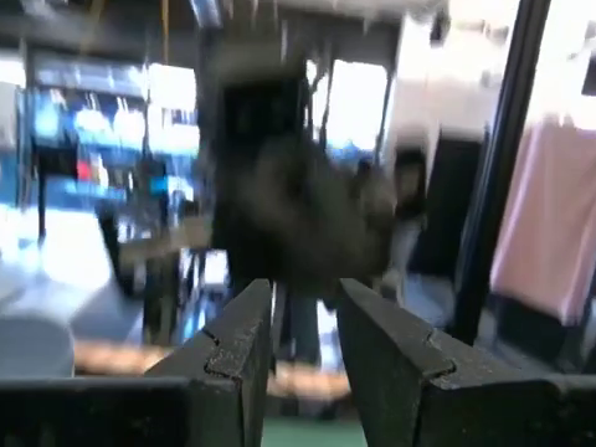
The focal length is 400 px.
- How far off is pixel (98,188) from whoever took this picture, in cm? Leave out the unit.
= 357.4
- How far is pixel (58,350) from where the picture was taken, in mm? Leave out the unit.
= 358
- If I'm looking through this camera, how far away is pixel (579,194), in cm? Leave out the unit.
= 320.2
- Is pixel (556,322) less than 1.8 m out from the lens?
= Nope
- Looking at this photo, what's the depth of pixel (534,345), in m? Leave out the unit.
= 3.315
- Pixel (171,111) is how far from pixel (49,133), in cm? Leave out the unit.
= 114.4
